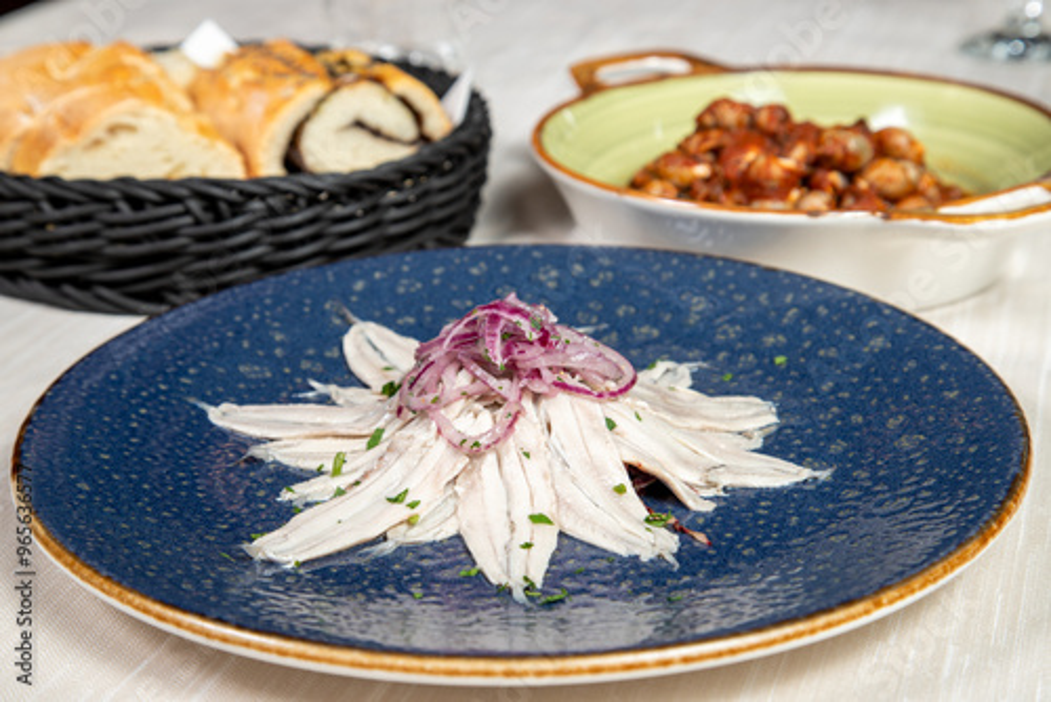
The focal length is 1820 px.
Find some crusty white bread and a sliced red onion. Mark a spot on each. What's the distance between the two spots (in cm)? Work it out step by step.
Crusty white bread: at (122, 139), depth ~ 70.1 cm
Sliced red onion: at (507, 368), depth ~ 52.2 cm
Offset across the image ~ 17.3 cm
Depth offset = 70.1 - 52.2 = 17.9 cm
Total distance = sqrt(offset across the image**2 + depth offset**2) = sqrt(17.3**2 + 17.9**2) = 24.9 cm
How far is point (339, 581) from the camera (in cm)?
46.4
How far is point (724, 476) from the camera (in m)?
0.507
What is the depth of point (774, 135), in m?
0.715
